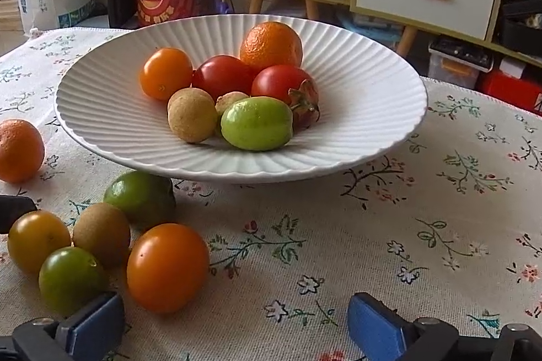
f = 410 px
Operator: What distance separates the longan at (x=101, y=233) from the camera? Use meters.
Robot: 0.155 m
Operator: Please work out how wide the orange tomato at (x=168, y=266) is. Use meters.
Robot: 0.029 m
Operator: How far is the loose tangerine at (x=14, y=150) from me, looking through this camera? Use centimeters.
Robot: 19.7 cm
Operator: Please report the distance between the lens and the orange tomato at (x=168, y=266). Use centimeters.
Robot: 14.0 cm
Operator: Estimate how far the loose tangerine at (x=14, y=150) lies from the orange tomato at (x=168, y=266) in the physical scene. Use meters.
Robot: 0.122 m
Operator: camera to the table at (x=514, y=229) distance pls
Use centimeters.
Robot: 18.5 cm
